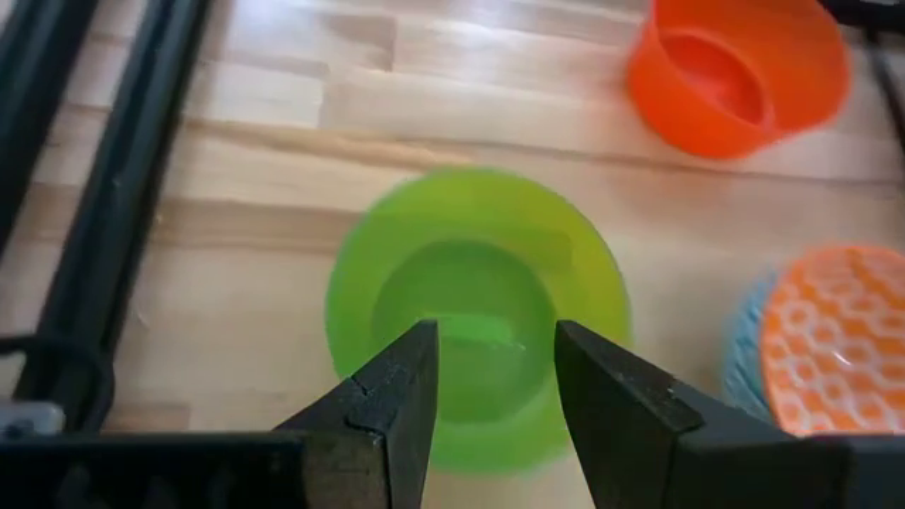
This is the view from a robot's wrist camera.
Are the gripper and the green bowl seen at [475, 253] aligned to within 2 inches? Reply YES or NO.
YES
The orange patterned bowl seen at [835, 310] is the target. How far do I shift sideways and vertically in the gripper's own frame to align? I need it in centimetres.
right by 15.7 centimetres; down by 3.5 centimetres
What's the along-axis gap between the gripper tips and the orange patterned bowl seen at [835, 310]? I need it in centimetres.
approx. 8.5 centimetres
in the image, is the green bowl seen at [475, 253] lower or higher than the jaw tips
higher
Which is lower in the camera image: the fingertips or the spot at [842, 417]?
the spot at [842, 417]
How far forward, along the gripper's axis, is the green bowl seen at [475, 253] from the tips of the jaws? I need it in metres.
approx. 0.117 metres
